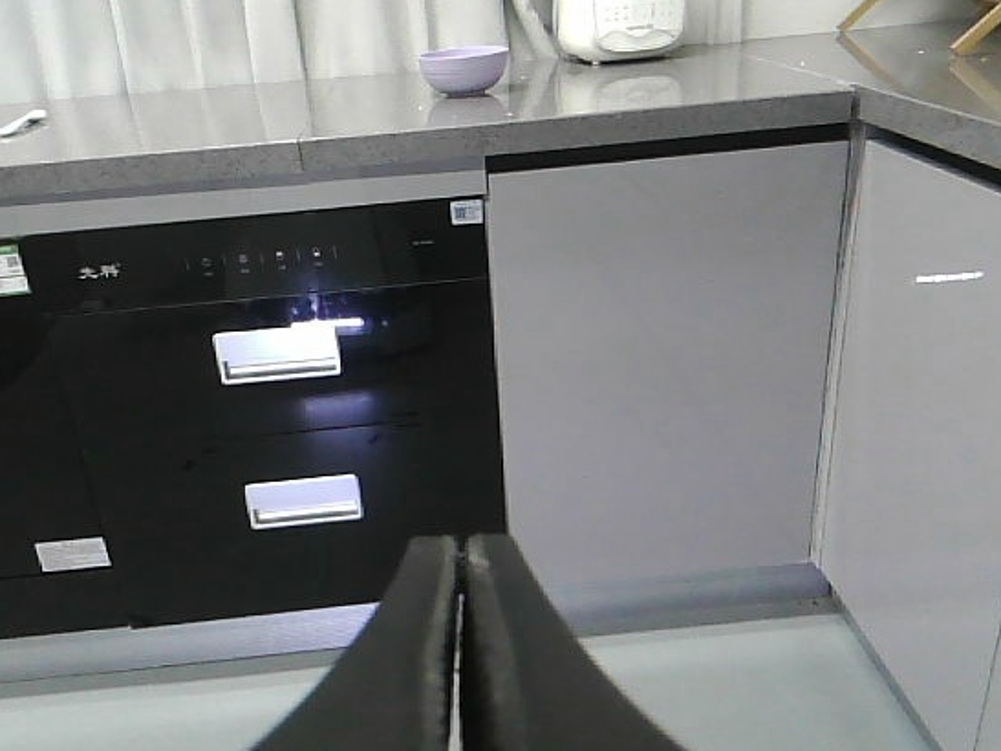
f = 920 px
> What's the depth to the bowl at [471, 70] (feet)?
4.2
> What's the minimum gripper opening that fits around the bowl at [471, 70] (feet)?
0.2
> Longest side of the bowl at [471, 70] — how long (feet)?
0.4
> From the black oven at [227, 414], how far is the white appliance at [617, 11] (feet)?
2.9
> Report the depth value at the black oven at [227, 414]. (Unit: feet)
4.2
